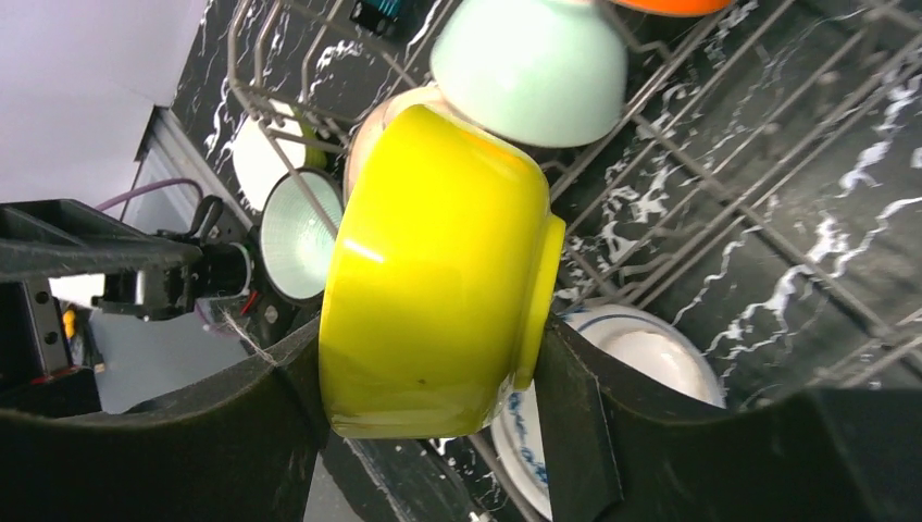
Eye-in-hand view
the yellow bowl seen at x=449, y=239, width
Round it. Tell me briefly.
About 6 cm, judging by the image.
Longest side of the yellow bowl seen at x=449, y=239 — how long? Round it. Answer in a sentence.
It's 9 cm long.
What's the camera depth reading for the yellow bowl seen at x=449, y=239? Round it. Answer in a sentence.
I'd say 11 cm.
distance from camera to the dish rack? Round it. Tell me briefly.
33 cm from the camera.
